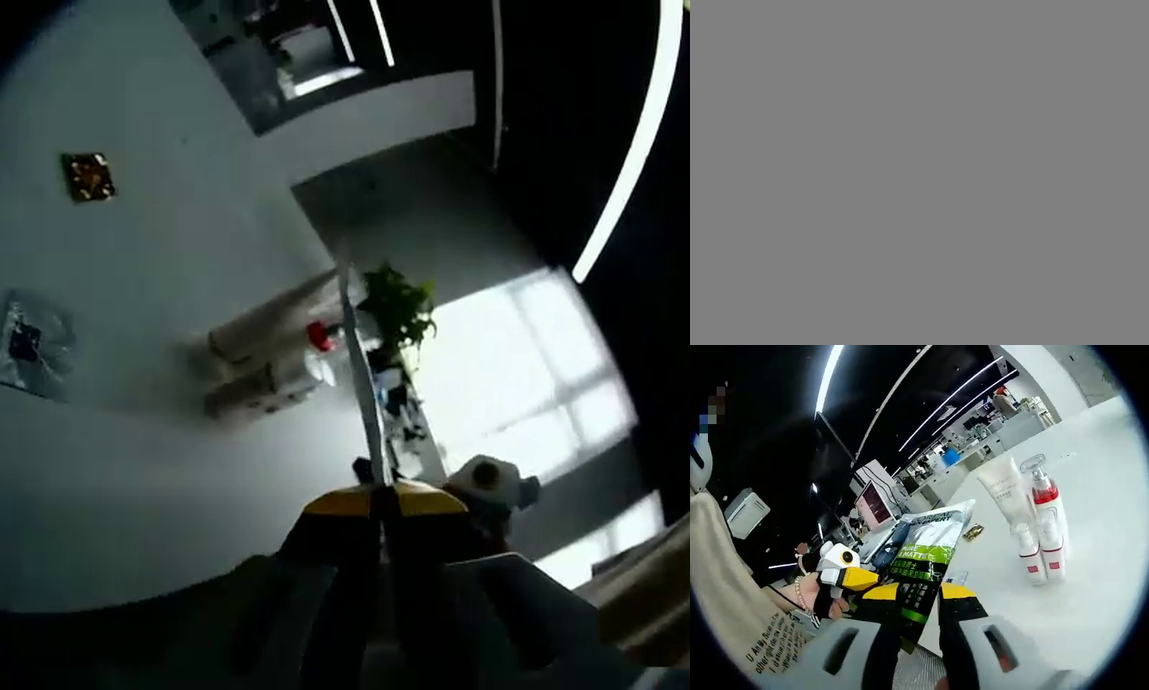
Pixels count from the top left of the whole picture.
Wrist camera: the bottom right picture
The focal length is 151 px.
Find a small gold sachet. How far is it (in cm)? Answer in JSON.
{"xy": [973, 532], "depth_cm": 43.6}
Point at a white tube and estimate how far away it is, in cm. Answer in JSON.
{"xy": [1002, 489], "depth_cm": 17.7}
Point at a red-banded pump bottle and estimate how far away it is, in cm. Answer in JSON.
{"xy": [1041, 492], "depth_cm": 13.6}
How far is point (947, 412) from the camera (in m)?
4.043
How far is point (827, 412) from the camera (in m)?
1.592
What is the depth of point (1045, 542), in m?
0.123
